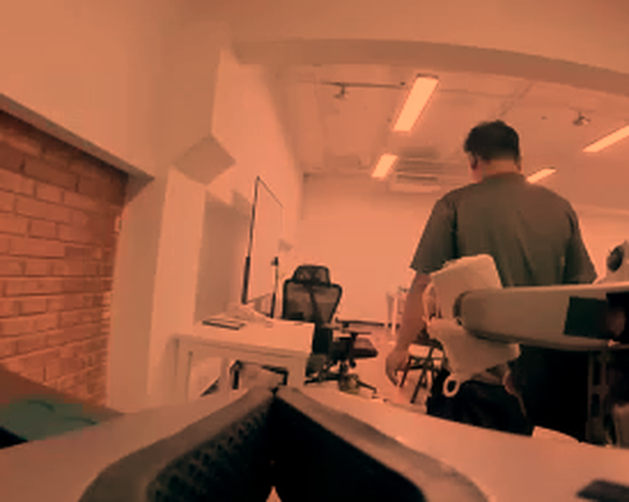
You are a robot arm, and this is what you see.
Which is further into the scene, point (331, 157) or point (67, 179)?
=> Point (331, 157), I'd say.
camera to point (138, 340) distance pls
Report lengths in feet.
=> 4.2 feet.
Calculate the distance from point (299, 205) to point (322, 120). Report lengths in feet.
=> ~4.7 feet
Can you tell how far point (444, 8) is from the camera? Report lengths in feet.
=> That's 4.7 feet.
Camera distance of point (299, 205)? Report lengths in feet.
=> Looks like 17.6 feet.
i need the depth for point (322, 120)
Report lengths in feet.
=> Around 14.5 feet.
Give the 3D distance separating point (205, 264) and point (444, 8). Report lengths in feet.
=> That's roughly 6.2 feet.
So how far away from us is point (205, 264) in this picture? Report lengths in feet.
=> It's 6.6 feet away.
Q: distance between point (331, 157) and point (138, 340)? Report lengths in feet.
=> Roughly 14.6 feet.
